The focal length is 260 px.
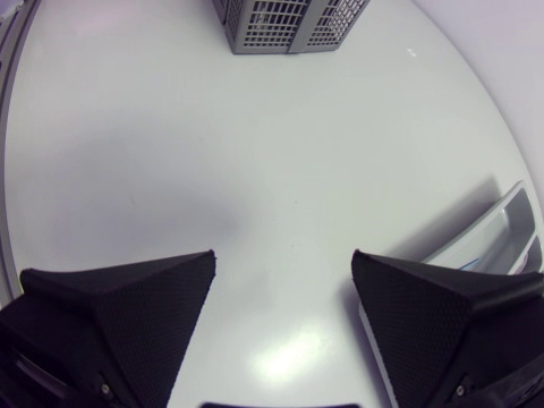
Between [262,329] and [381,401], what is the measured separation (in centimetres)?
15.3

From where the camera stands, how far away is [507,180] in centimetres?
33.7

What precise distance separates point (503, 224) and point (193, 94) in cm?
48.4

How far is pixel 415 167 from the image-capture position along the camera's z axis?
0.268 meters

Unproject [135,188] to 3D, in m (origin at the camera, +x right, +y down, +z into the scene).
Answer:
(-0.112, -0.011, 0.190)

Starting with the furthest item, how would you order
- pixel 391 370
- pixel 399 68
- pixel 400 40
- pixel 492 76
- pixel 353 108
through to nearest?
pixel 492 76
pixel 400 40
pixel 399 68
pixel 353 108
pixel 391 370

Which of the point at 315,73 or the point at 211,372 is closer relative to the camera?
the point at 211,372

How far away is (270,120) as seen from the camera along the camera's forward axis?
0.775 ft

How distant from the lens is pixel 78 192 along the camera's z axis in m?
0.175

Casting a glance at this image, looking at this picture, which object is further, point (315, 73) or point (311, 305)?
point (315, 73)

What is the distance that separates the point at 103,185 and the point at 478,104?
0.635 meters

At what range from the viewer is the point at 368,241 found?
8.92 inches

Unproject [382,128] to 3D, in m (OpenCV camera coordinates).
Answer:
(0.128, -0.087, 0.271)

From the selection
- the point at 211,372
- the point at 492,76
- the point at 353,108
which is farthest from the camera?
the point at 492,76

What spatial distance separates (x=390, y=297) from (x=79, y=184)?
23.4 centimetres

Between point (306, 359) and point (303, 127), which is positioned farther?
point (303, 127)

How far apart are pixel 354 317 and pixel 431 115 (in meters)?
0.300

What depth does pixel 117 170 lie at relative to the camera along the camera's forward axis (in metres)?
0.189

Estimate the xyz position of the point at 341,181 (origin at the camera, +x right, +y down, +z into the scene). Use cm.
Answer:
(6.6, -2.1, 23.7)

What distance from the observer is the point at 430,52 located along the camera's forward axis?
379 mm

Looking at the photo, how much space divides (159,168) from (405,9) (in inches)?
25.20

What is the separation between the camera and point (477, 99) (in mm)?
386

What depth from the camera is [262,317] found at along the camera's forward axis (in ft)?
0.615
